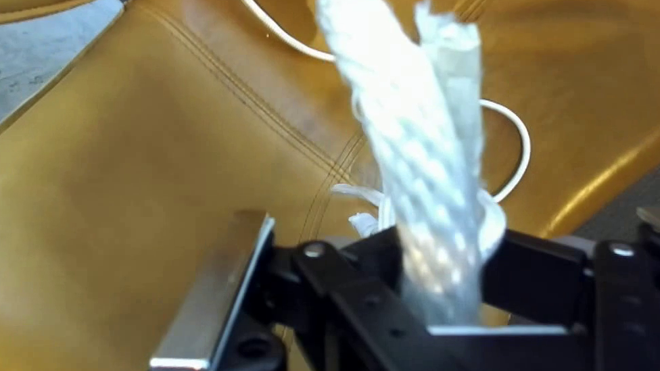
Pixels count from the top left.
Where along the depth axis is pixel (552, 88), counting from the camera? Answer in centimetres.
41.6 cm
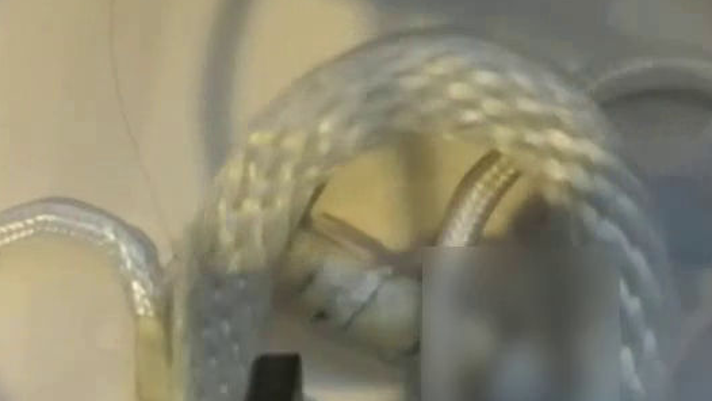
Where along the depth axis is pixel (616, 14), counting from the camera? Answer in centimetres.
18.6 cm
